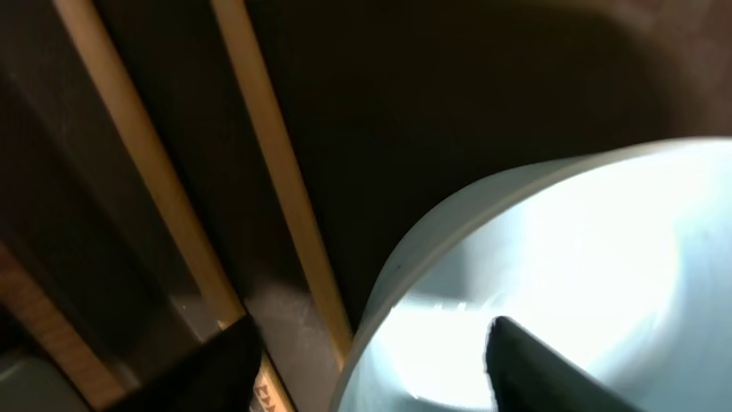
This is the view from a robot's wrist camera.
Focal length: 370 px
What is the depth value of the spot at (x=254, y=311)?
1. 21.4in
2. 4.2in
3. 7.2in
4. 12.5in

2

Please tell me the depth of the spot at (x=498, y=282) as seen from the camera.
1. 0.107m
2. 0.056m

1

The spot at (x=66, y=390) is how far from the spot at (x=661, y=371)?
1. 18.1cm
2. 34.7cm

1

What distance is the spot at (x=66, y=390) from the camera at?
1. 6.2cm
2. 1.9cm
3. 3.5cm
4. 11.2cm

4

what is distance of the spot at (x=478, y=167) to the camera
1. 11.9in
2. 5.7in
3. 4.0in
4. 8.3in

3

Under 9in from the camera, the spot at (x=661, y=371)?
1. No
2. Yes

2

